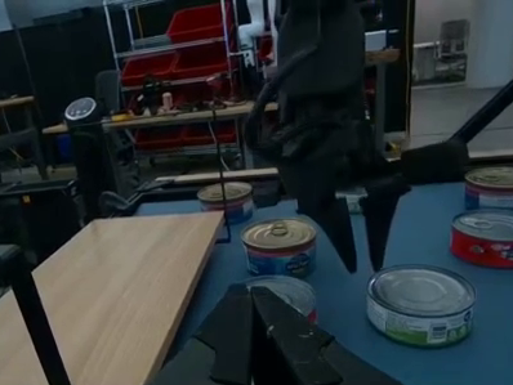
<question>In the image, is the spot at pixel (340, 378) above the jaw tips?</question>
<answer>no</answer>
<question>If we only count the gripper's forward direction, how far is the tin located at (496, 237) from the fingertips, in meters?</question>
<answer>around 0.294m</answer>
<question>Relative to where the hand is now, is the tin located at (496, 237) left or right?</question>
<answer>right</answer>
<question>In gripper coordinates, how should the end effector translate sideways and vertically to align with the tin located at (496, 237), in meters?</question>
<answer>right: 0.268m and down: 0.088m</answer>
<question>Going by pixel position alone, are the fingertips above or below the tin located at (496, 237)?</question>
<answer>below</answer>
